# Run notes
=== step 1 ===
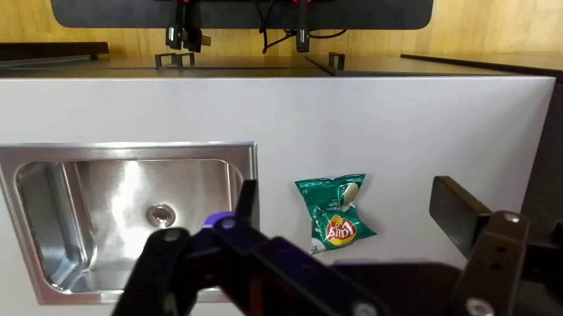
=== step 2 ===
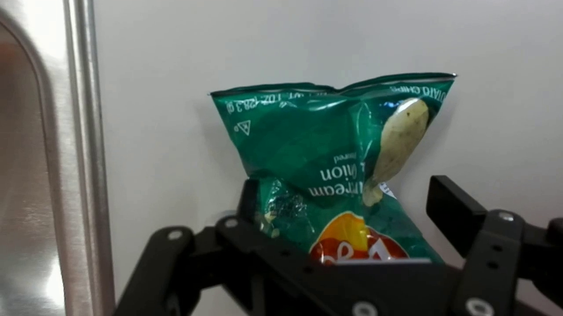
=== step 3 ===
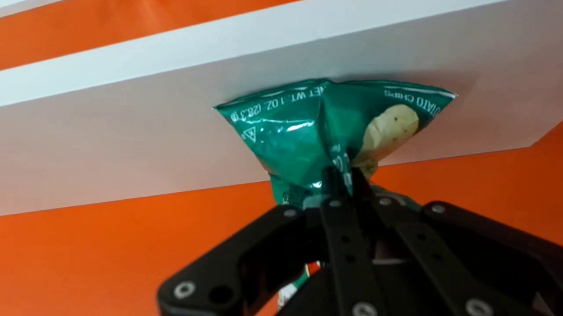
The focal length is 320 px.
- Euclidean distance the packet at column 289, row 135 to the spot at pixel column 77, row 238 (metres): 0.33
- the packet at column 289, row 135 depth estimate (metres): 0.16
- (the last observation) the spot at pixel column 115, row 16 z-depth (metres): 0.54
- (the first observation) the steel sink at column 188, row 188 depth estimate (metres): 0.65
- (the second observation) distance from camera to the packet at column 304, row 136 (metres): 0.16
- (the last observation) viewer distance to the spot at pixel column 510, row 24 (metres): 0.16
